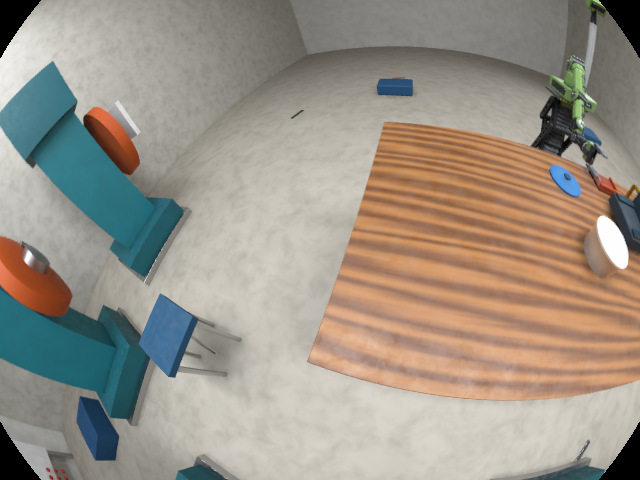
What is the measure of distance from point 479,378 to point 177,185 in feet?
12.16

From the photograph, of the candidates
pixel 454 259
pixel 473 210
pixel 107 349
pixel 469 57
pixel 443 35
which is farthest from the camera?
pixel 443 35

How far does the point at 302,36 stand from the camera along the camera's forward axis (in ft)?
19.16

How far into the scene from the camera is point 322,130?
99.22 inches

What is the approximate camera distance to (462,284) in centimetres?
40.9

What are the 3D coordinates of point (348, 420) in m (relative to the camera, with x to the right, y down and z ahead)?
(0.158, 0.998, 0.935)

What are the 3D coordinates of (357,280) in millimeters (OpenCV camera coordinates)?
(83, 90, 482)

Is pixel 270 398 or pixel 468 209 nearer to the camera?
pixel 468 209

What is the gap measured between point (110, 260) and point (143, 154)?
1858 mm

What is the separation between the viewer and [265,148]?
2611 mm

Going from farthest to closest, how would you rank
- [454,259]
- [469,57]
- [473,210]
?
[469,57]
[473,210]
[454,259]

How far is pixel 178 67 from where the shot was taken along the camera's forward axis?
2.72 m

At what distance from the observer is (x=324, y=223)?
5.613 ft

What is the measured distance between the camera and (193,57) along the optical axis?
114.03 inches

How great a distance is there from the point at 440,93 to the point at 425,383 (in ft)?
12.57

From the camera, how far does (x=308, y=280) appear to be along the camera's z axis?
1480 mm

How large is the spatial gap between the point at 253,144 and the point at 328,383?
289.3 cm

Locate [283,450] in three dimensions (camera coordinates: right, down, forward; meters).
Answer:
(-0.217, 1.249, 0.880)

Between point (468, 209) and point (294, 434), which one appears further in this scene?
point (294, 434)

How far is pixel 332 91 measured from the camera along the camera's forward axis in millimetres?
3285

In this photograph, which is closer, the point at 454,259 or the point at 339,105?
the point at 454,259

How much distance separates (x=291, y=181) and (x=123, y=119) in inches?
76.20

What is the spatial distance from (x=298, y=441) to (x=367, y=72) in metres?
5.54
